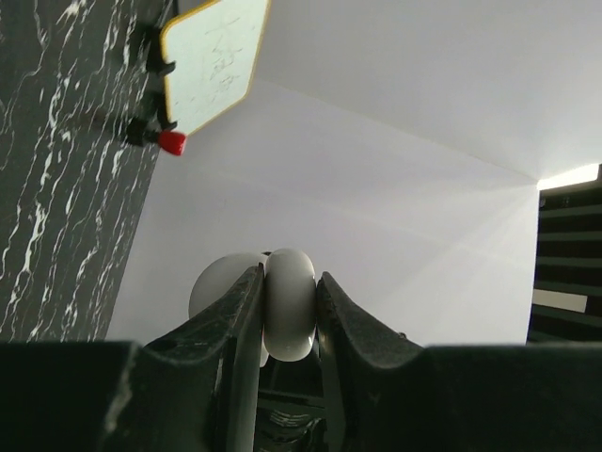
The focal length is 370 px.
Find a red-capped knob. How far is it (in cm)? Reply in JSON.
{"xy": [172, 141], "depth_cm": 53.0}
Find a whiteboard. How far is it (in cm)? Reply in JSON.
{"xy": [212, 41], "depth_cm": 55.1}
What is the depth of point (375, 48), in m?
0.65
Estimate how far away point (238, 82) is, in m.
0.71
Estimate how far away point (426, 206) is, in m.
0.89
